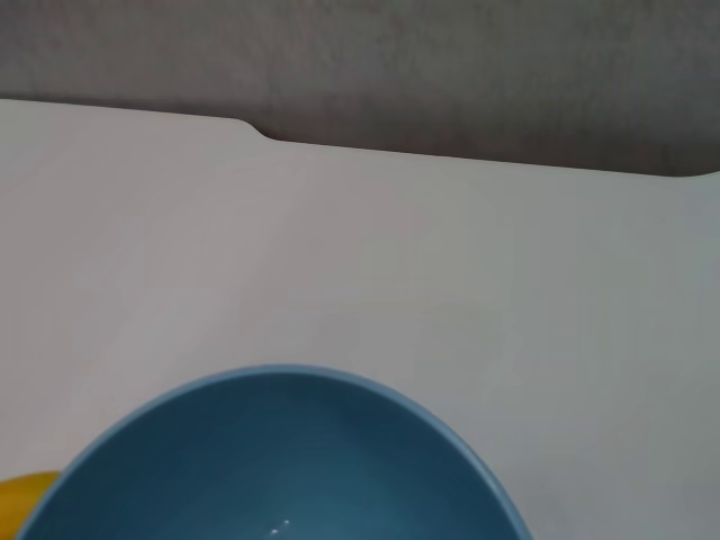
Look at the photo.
Q: What distance is point (457, 183) from the camera at? Tell me briefly.
A: 51.4 centimetres or so.
Q: Which object, point (569, 371) or point (61, 84), has more distance to the camera? Tell me briefly.
A: My answer is point (61, 84).
Q: So is point (601, 179) further from the camera than 63 centimetres, would you say?
A: No
Q: How much further from the lens than point (662, 360) is point (23, 78)? Tell me briefly.
A: My estimate is 35.6 centimetres.
Q: How far is point (489, 174) from me, looking through this camera? Tell me briefly.
A: Roughly 51.5 centimetres.
Q: Measure the straight-line distance from point (569, 371) to point (23, 78). Tell me briefly.
A: I'd say 64.3 centimetres.
